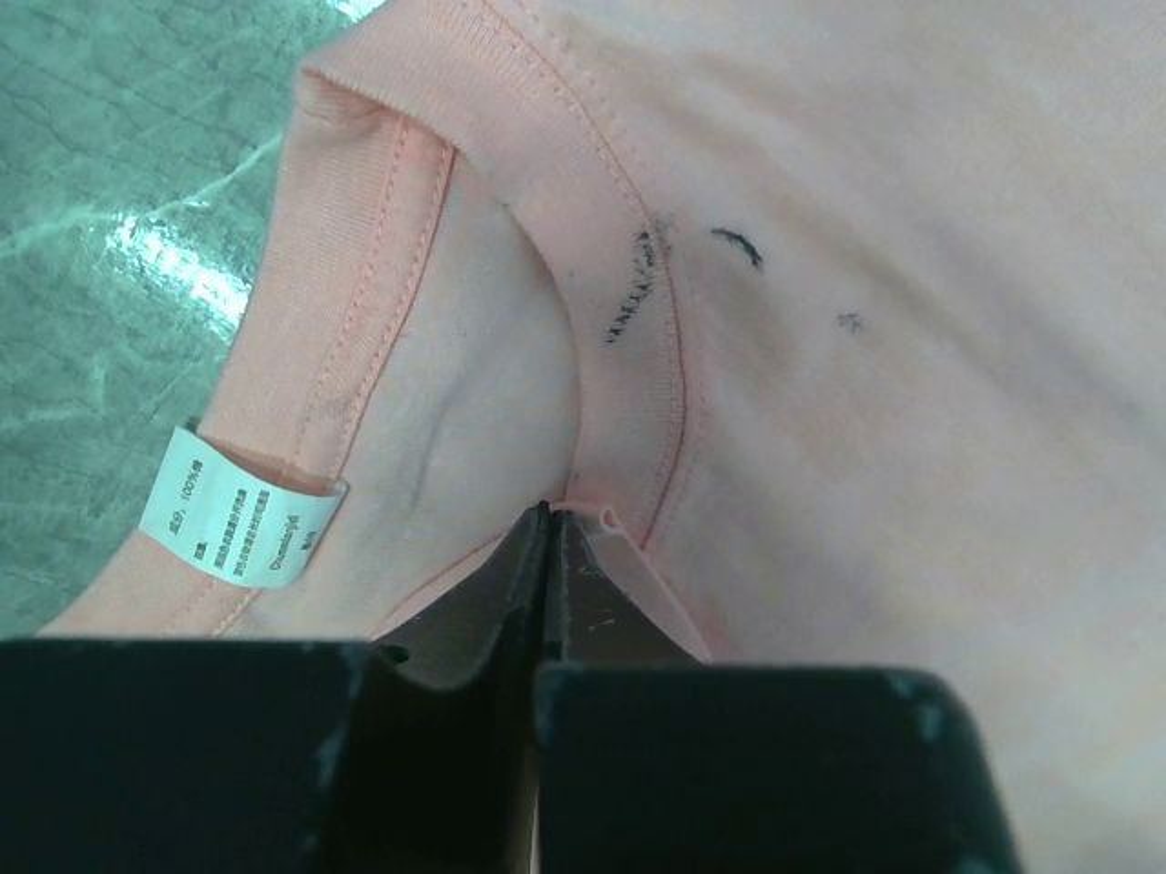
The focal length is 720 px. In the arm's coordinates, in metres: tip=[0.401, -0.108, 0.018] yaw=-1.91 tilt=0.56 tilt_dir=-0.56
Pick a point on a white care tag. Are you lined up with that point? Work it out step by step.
White care tag: pixel (248, 532)
Going straight down, the gripper lands at: (550, 517)
Gap right in the picture ~ -0.060 m
Gap up in the picture ~ 0.003 m
Picture right, in the arm's axes = (cos(yaw), sin(yaw)) = (cos(-1.91), sin(-1.91)) = (-0.333, -0.943)
Picture up, in the arm's axes = (-sin(yaw), cos(yaw)) = (0.943, -0.333)
Move = gap right * picture right + gap up * picture up = -0.060 * (-0.333, -0.943) + 0.003 * (0.943, -0.333) = (0.023, 0.056) m
Target = tip + move = (0.401, -0.108) + (0.023, 0.056) = (0.424, -0.052) m
Length of the move = sqrt(0.023**2 + 0.056**2) = 0.061 m
Lined up (within 0.02 m)? 0.061 >= 0.02, so no
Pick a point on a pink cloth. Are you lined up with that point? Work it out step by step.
Pink cloth: pixel (784, 286)
Going straight down, the gripper lands at: (550, 517)
Gap right in the picture ~ 0.045 m
Gap up in the picture ~ 0.049 m
Picture right, in the arm's axes = (cos(yaw), sin(yaw)) = (cos(-1.91), sin(-1.91)) = (-0.333, -0.943)
Picture up, in the arm's axes = (-sin(yaw), cos(yaw)) = (0.943, -0.333)
Move = gap right * picture right + gap up * picture up = 0.045 * (-0.333, -0.943) + 0.049 * (0.943, -0.333) = (0.031, -0.059) m
Target = tip + move = (0.401, -0.108) + (0.031, -0.059) = (0.432, -0.167) m
Length of the move = sqrt(0.031**2 + (-0.059)**2) = 0.067 m
Lined up (within 0.02 m)? 0.067 >= 0.02, so no
